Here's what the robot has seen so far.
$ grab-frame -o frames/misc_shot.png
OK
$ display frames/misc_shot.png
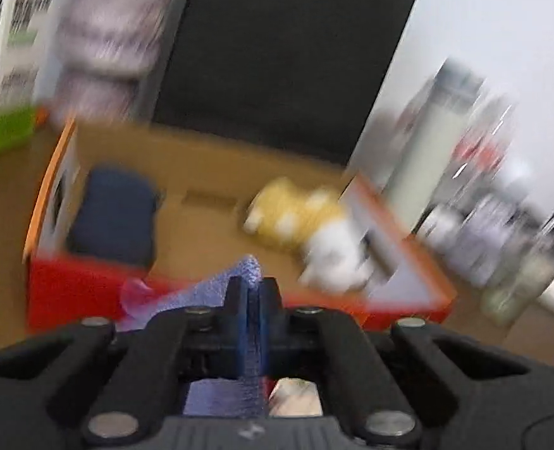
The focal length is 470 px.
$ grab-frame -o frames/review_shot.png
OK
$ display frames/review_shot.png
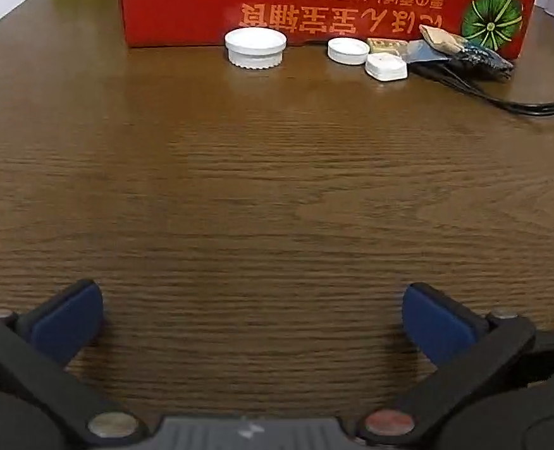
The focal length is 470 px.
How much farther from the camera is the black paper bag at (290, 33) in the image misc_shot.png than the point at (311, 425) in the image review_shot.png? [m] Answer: 0.448
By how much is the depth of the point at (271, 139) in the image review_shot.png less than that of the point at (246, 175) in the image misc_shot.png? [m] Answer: 0.273
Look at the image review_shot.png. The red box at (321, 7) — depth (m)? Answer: 0.306
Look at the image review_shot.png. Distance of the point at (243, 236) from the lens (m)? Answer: 0.187
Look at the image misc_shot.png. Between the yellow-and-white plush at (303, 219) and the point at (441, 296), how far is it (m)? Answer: 0.162
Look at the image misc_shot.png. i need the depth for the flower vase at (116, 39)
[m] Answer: 0.467
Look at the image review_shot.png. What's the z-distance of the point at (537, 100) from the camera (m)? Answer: 0.298
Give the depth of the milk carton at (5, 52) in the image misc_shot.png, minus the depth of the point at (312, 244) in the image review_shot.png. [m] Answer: 0.192
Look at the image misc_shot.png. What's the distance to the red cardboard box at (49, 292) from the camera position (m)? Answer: 0.268
